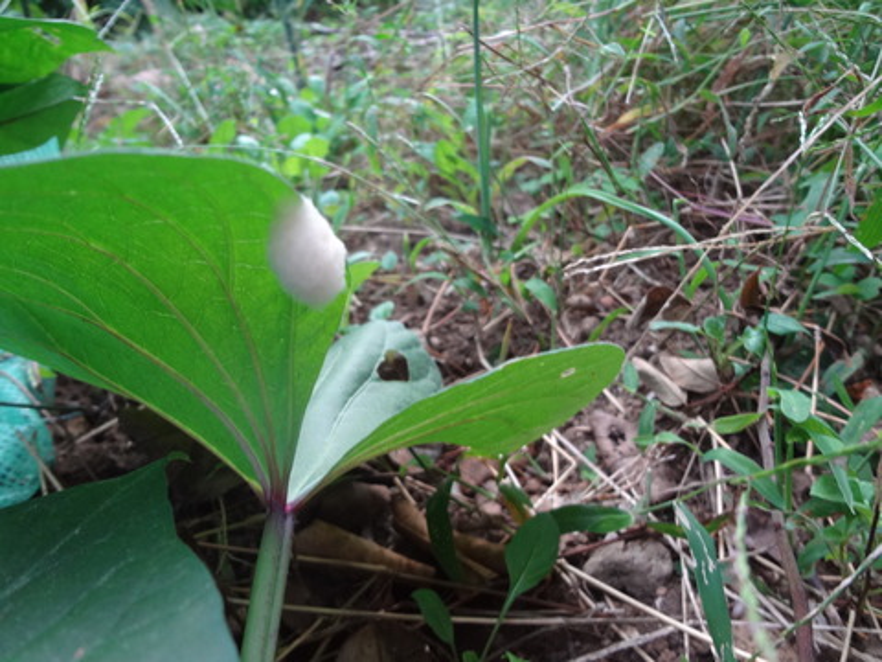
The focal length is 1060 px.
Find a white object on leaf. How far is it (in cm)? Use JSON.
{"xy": [307, 254], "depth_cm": 24.8}
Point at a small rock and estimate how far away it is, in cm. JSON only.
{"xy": [633, 567], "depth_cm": 33.2}
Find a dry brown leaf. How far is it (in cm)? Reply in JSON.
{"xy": [353, 548], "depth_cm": 33.5}
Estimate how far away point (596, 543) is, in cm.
34.0
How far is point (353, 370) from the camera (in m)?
0.341
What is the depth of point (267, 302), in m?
0.268
